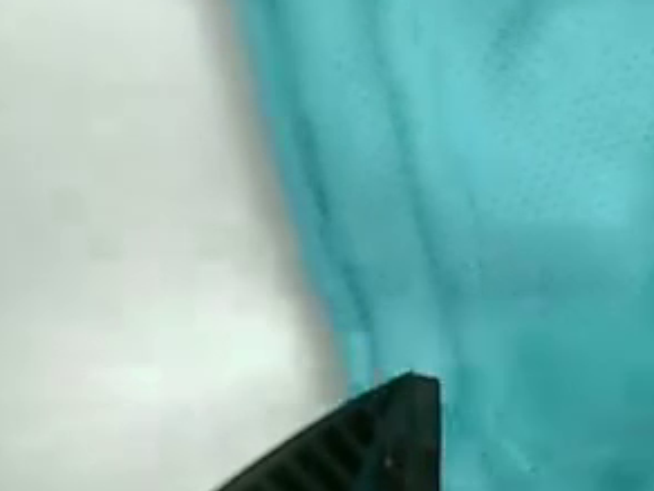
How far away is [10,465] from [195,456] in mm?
30

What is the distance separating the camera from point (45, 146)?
0.15 meters

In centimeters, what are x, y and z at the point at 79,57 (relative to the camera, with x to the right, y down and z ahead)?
(-3.3, -2.6, 14.5)

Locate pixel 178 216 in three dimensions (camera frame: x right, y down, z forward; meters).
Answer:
(-0.021, -0.004, 0.153)

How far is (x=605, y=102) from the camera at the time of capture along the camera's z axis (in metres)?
0.12

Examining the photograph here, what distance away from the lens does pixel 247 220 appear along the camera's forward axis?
0.15 metres

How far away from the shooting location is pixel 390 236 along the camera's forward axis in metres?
0.13

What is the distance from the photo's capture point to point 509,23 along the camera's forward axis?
0.12 metres

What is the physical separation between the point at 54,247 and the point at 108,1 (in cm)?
3.8

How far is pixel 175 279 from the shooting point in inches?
6.16

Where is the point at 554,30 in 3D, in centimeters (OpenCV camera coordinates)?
(2.7, -2.6, 12.1)

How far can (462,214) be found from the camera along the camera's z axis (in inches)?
5.12

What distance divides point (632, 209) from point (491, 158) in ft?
0.06

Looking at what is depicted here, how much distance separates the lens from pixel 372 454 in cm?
11.5

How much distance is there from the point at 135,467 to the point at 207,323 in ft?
0.10

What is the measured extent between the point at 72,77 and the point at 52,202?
0.063 feet

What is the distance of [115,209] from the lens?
0.503 ft
